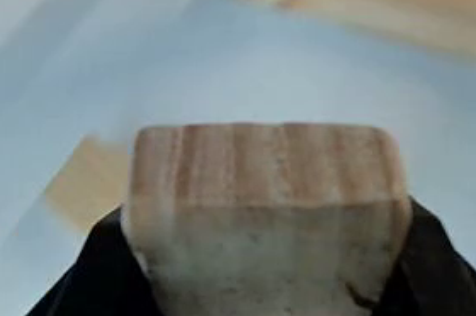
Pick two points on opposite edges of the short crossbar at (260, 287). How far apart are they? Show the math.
Real size ≈ 3.1 cm
Endpoints: (152, 286), (383, 290)
Apparent size = sqrt((383 - 152)^2 + (290 - 286)^2) = 231 px
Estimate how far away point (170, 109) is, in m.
0.240
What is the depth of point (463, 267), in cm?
6.6
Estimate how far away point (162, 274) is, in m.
0.067
